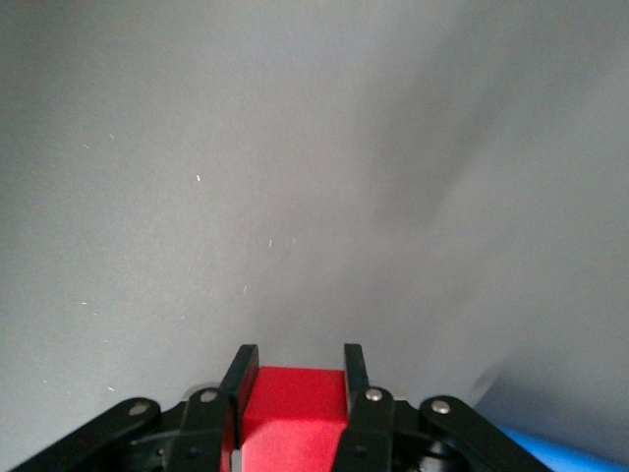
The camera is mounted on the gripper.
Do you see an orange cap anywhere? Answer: No
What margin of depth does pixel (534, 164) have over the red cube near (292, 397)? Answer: 0.131 m
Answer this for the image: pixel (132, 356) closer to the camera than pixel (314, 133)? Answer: No
